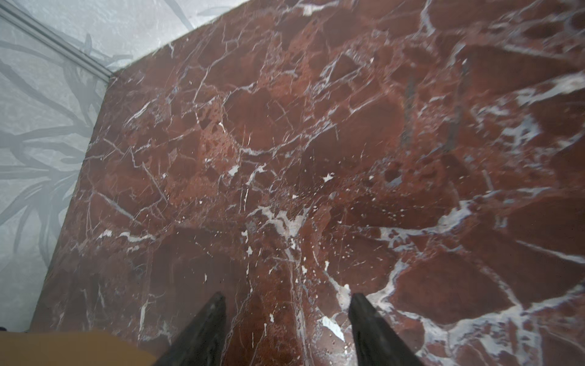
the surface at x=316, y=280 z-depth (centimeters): 24.0
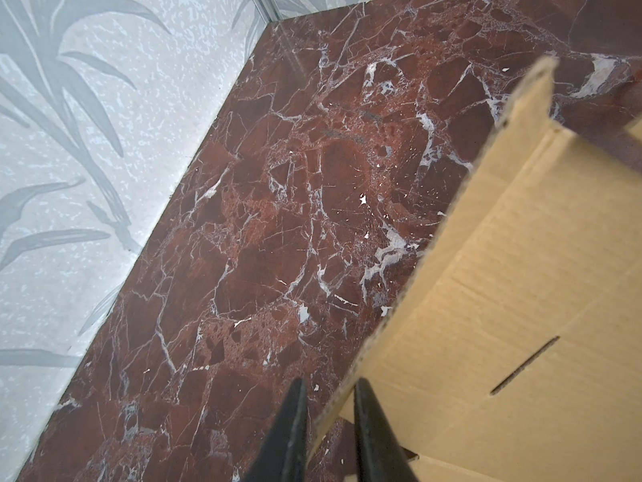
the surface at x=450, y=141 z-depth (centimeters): 33.7
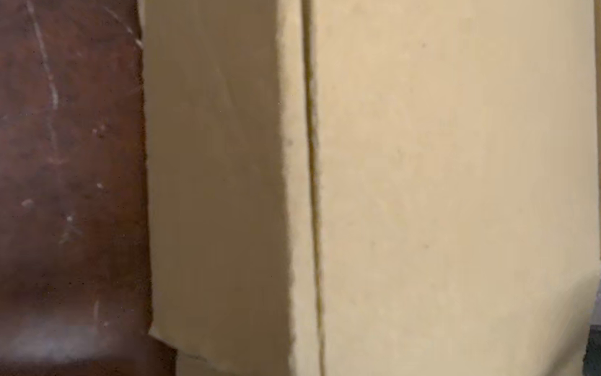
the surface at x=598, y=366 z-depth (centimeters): 18.4
